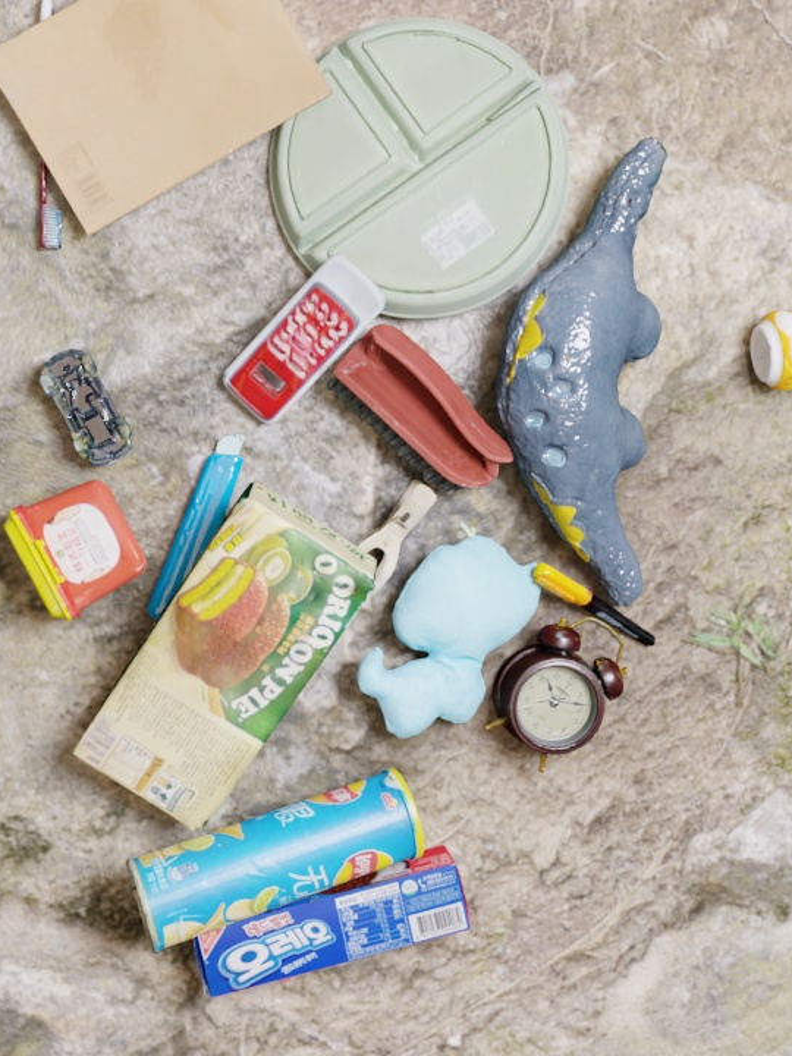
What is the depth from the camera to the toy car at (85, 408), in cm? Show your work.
Edges: (56, 354), (114, 461)
Physical size across the line of sight ≈ 9.1 cm
Apparent size = √((114 - 56)² + (461 - 354)²) = 122 px
Focal length ≈ 1350 px
Distance from the camera = focal length × physical size / apparent size = 1350 × 9.1 / 122 = 100.7 cm
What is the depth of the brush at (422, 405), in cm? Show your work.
Edges: (354, 344), (496, 477)
Physical size across the line of sight ≈ 14.5 cm
Apparent size = √((496 - 354)² + (477 - 344)²) = 195 px
Distance from the camera = focal length × physical size / apparent size = 1350 × 14.5 / 195 = 100.4 cm
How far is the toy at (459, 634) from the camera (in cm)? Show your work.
Edges: (501, 544), (390, 733)
Physical size across the line of sight ≈ 16.8 cm
Apparent size = √((501 - 390)² + (733 - 544)²) = 219 px
Distance from the camera = focal length × physical size / apparent size = 1350 × 16.8 / 219 = 103.6 cm
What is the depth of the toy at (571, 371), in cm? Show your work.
Edges: (650, 138), (618, 605)
Physical size across the line of sight ≈ 35.3 cm
Apparent size = √((650 - 618)² + (605 - 138)²) = 468 px
Distance from the camera = focal length × physical size / apparent size = 1350 × 35.3 / 468 = 101.8 cm
